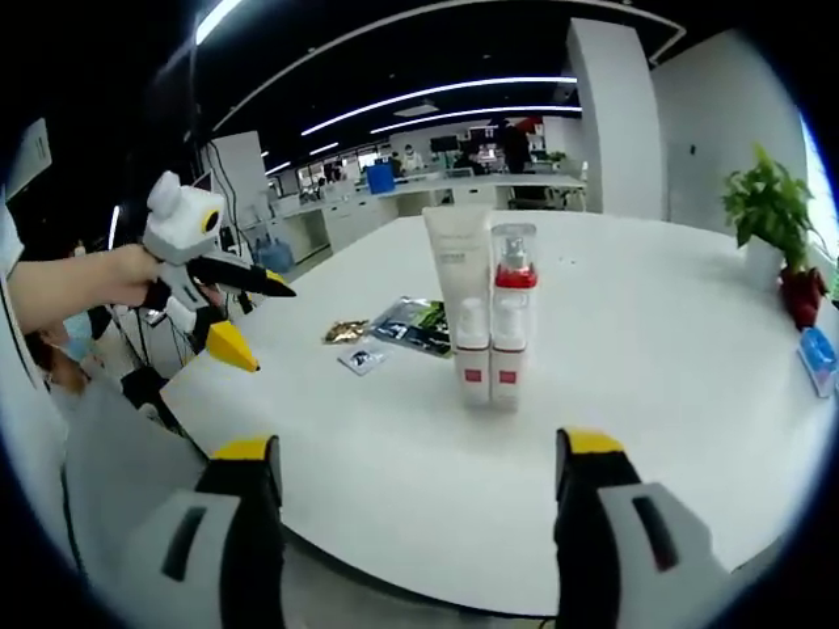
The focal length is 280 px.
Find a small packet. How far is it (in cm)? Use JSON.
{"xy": [369, 354], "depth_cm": 37.6}
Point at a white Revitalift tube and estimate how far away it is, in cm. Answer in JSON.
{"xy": [459, 228], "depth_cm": 22.9}
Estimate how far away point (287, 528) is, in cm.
16.5
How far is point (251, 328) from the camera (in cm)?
51.9
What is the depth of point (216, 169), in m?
3.038
